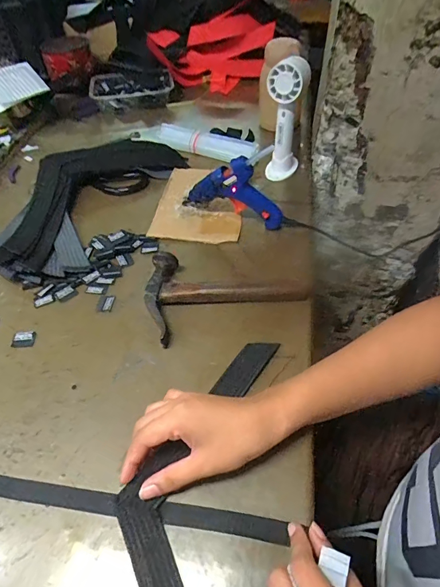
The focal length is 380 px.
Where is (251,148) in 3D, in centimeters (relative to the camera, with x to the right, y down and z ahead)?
(5.1, -23.9, 62.6)

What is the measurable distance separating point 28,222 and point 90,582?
43.6 centimetres

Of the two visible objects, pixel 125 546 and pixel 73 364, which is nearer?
pixel 125 546

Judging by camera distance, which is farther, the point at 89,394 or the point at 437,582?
the point at 89,394

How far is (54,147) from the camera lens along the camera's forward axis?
73.7 centimetres

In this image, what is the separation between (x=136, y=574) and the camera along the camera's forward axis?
0.288 meters

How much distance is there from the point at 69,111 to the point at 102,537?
0.764 meters

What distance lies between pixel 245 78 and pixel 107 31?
0.395 meters

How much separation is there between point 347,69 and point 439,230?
296mm

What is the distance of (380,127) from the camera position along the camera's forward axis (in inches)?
19.62

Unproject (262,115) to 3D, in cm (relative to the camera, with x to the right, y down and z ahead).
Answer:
(8.3, -35.1, 74.8)

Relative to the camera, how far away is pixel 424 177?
539mm

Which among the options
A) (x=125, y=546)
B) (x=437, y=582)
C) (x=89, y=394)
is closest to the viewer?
(x=437, y=582)

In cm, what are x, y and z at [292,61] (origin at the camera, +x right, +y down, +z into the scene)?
(10.0, -32.0, 52.3)

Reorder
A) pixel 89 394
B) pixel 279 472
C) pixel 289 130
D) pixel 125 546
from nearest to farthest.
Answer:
pixel 125 546 → pixel 279 472 → pixel 89 394 → pixel 289 130

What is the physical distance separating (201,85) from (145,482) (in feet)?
2.692

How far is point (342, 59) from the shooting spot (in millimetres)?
457

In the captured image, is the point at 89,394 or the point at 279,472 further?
the point at 89,394

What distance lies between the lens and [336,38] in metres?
0.460

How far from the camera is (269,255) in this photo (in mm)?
504

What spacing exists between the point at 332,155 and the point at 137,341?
1.386 feet

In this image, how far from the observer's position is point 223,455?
29.8 cm

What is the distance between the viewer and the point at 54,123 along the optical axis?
760mm
